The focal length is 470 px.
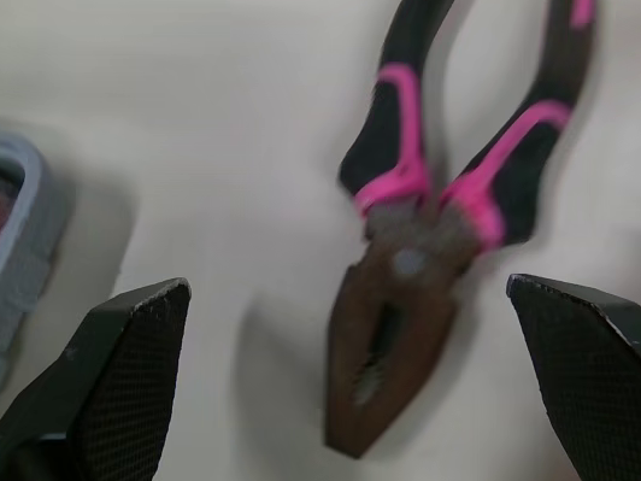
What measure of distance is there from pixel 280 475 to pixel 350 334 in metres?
0.036

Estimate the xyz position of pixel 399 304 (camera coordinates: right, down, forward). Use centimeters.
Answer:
(1.8, 1.4, 10.5)

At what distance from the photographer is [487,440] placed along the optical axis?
10.4cm

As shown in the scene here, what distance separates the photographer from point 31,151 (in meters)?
0.118

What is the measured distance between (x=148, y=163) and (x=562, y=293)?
114mm

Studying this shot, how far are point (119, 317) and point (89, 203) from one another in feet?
0.248

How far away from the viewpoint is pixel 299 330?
11.8 cm

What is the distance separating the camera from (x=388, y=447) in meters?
0.106

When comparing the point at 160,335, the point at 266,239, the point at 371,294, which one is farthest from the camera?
the point at 266,239

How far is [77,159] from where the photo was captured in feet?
0.460

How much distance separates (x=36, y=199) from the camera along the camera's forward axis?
0.114 meters

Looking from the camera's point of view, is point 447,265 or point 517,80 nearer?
point 447,265

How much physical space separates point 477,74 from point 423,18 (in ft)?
0.078

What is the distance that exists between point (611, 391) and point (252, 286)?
0.268 ft

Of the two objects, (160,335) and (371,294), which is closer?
(160,335)

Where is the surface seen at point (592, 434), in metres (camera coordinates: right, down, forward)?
(0.043, 0.031, 0.074)

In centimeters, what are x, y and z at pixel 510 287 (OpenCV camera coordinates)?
(4.4, 1.1, 11.0)

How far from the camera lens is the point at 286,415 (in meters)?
0.109

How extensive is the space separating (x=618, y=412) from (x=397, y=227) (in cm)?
5.8

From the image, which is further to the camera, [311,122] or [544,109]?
[311,122]

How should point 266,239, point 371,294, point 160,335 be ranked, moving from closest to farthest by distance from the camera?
point 160,335 → point 371,294 → point 266,239

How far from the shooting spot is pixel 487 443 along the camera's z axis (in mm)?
104

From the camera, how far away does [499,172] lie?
0.368 feet
